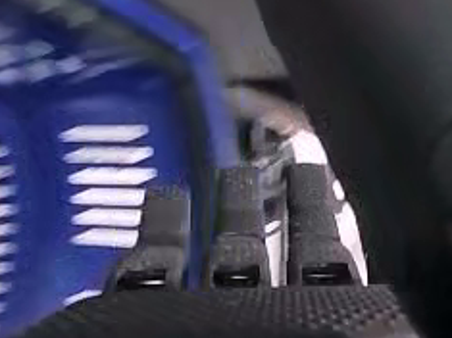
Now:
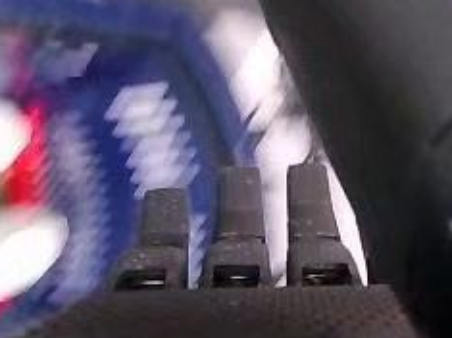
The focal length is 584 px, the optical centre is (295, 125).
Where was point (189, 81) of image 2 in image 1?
[181, 98]
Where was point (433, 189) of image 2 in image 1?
on the gripper
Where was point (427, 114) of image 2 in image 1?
on the gripper
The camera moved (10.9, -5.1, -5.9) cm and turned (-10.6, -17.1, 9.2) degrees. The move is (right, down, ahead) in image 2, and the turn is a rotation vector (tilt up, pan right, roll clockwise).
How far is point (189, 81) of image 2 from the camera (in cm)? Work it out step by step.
Same point in image 1: (181, 98)
Lens distortion: small
Without the rotation = (181, 98) rotated by (10.6, 17.1, -9.2) degrees = (344, -7)
Parallax in x = 344 - 189 = 155 px
Pixels from centre = 344 - 295 = 49 px
Depth = (focal length · move right - pixels from centre · move ahead) / parallax = (584 · 10.9 - 49 · (-5.9)) / 155 = (6365.6 - (-289.1)) / 155 = 6654.7 / 155 = 42.9 cm
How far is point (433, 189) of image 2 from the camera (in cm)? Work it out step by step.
Same point in image 1: it moves with the camera, so can't triangulate
Depth by eye ≈ 5.0 cm
